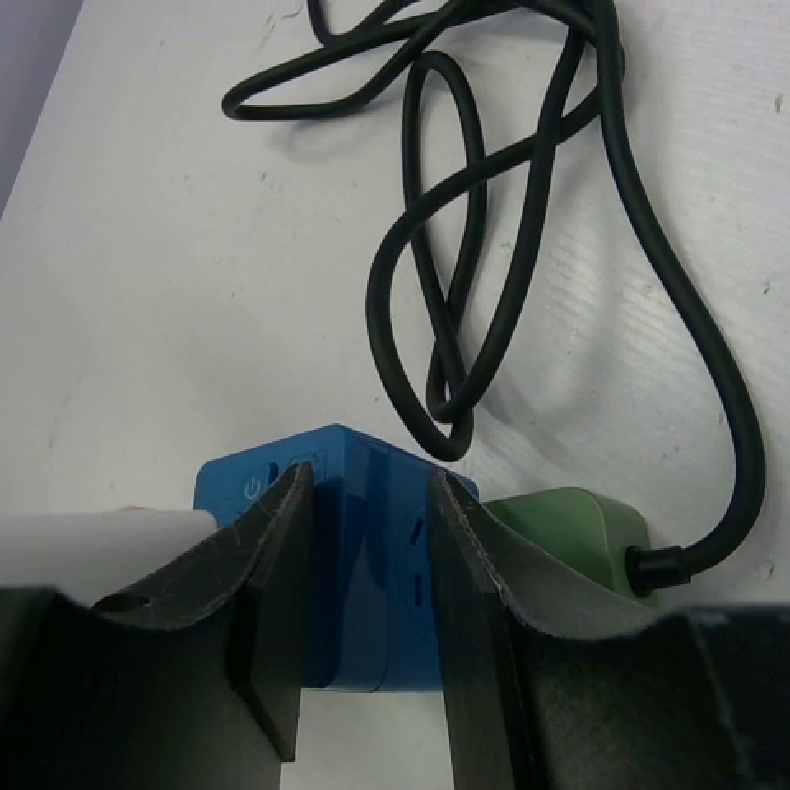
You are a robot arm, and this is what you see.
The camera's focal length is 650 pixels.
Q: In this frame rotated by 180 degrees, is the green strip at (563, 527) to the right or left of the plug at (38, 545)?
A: left
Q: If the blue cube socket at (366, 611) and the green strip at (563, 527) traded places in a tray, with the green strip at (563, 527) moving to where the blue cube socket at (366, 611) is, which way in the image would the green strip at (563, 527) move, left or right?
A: left
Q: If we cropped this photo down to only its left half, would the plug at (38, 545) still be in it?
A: yes
